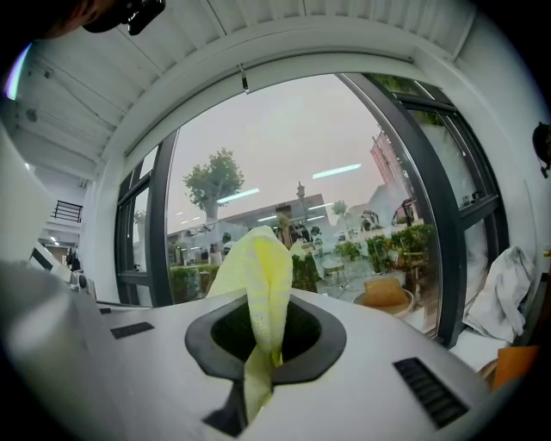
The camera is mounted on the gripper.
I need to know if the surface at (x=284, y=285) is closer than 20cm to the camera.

Yes

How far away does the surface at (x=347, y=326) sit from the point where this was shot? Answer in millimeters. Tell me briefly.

The surface at (x=347, y=326) appears at a camera distance of 67mm.

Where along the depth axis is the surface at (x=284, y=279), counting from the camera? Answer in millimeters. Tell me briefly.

Along the camera's viewing axis, the surface at (x=284, y=279) is 88mm out.

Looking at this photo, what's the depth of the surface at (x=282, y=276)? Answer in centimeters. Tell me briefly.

The surface at (x=282, y=276) has a depth from the camera of 8.8cm.

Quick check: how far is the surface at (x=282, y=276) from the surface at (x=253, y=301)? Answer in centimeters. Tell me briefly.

From the surface at (x=282, y=276) to the surface at (x=253, y=301) it is 2.9cm.

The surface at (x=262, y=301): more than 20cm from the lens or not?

No

